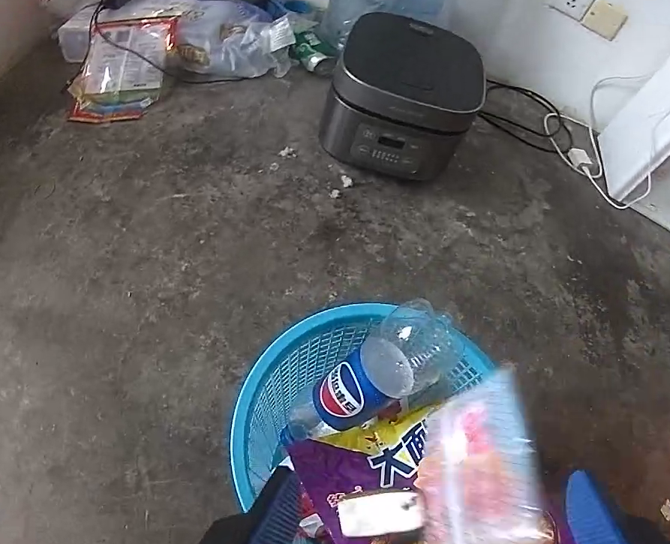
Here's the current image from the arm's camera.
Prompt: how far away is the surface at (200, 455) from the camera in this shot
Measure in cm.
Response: 50.0

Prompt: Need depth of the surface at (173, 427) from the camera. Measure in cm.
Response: 51.2

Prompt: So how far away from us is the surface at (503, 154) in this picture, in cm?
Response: 89.2

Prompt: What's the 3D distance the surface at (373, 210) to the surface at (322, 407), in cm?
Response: 41.1

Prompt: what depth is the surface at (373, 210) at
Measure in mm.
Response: 735

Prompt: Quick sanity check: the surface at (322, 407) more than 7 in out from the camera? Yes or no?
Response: yes

